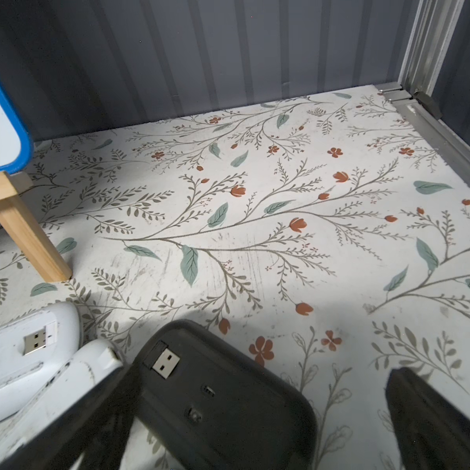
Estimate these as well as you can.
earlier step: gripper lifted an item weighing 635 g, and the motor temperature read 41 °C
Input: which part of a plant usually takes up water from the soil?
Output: the roots
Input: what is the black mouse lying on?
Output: the floral-patterned surface
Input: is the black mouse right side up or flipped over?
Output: it's flipped over with its underside showing.
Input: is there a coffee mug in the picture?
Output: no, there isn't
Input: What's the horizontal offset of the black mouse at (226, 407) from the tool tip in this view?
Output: Left: 0.8 inches.
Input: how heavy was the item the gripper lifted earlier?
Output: 635 g
